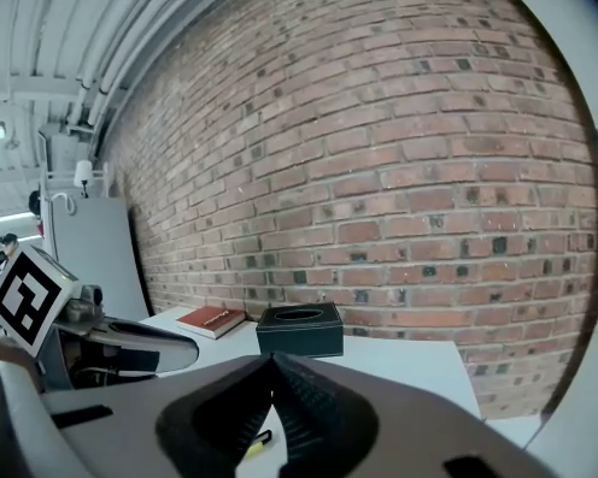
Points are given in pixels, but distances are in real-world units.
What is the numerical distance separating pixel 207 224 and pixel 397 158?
0.658 meters

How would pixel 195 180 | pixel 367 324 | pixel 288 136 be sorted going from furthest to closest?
pixel 195 180 → pixel 288 136 → pixel 367 324

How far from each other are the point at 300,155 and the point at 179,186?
0.592 meters

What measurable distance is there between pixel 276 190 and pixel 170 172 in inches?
24.08

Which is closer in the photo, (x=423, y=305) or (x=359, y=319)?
(x=423, y=305)

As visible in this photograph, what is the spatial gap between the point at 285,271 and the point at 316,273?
0.331 feet

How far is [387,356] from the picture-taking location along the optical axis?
351 mm

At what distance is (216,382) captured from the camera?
5.9 centimetres

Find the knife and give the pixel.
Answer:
(256, 441)

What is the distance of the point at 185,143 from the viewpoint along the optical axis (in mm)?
682

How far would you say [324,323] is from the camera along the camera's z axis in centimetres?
37.8

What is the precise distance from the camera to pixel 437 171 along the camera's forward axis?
37.0 centimetres

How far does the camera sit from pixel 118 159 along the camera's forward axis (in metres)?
1.070

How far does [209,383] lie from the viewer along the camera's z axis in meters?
0.057

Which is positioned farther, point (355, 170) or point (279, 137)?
point (279, 137)

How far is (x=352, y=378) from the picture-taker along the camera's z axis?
0.071 m

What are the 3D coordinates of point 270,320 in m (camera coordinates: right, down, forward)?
(-0.067, 0.200, 0.411)

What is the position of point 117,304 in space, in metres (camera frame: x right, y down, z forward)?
(-1.091, 0.367, 0.741)
